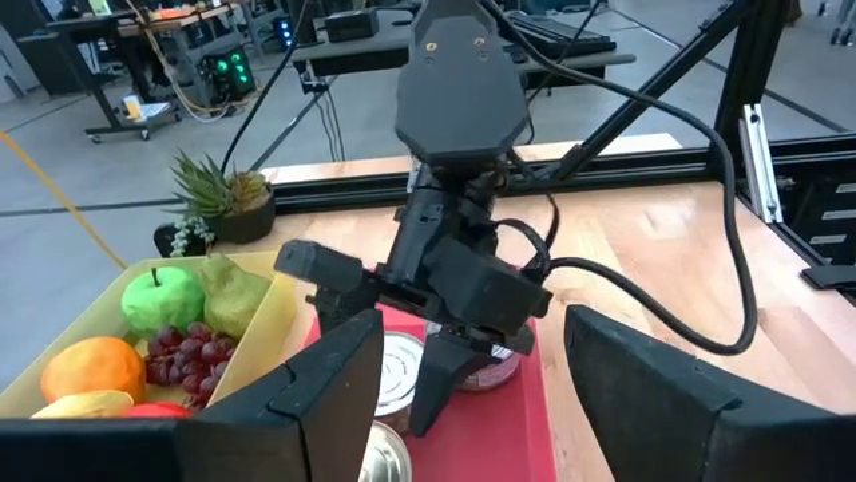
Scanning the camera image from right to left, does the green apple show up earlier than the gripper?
no
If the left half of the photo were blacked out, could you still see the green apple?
no
